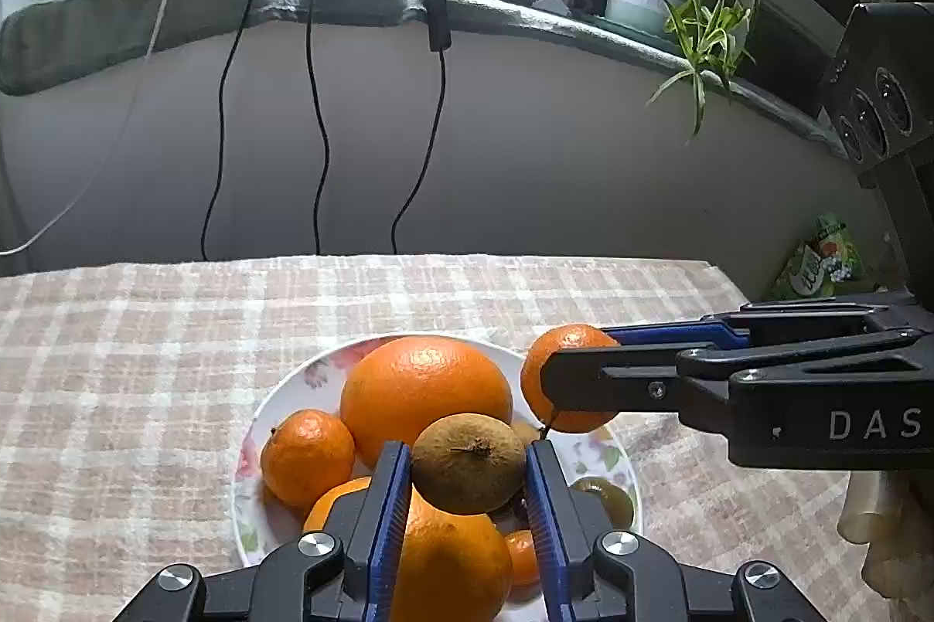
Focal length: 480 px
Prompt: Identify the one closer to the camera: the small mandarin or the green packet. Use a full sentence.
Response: Comparing the small mandarin with the green packet, the nearer to the camera is the small mandarin.

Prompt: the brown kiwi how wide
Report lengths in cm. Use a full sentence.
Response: A grasp on the brown kiwi requires a jaw opening of about 2.9 cm.

